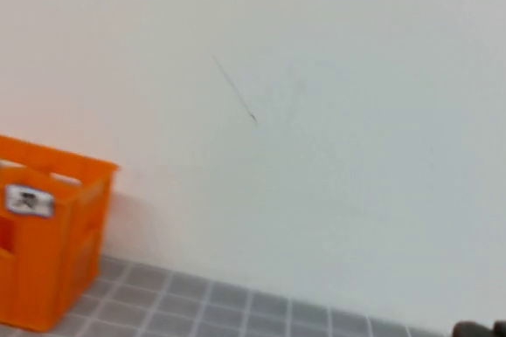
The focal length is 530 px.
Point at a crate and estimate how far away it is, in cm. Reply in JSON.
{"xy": [44, 251], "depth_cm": 44.4}
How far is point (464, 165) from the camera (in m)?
0.582
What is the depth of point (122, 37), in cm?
55.3
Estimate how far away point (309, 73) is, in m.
0.556
